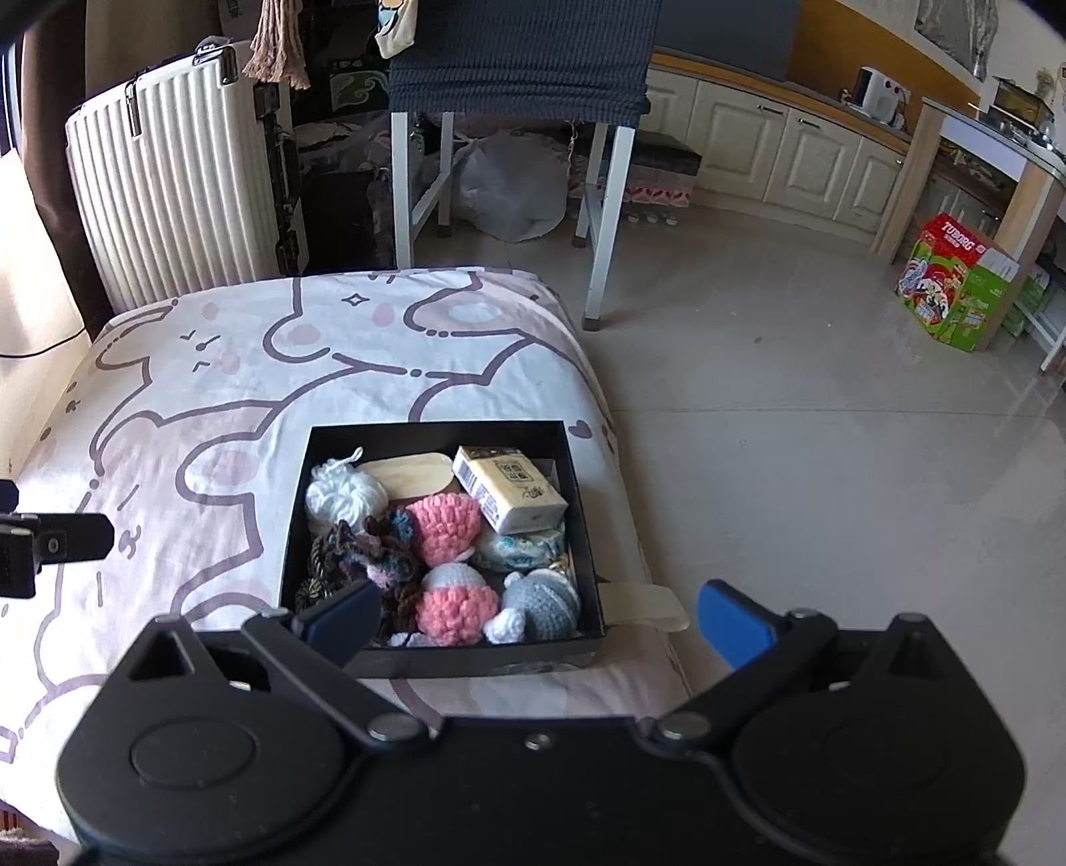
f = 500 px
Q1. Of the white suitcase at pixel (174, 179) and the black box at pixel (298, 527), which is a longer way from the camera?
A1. That's the white suitcase.

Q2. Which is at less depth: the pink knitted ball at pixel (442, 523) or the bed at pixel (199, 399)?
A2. the pink knitted ball

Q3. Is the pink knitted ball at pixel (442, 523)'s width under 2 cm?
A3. No

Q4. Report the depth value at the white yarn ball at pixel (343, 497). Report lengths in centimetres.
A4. Its depth is about 32.5 cm.

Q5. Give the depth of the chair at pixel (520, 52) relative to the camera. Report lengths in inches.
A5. About 20.0 in.

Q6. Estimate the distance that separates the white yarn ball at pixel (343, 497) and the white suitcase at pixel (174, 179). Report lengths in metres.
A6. Approximately 0.600 m.

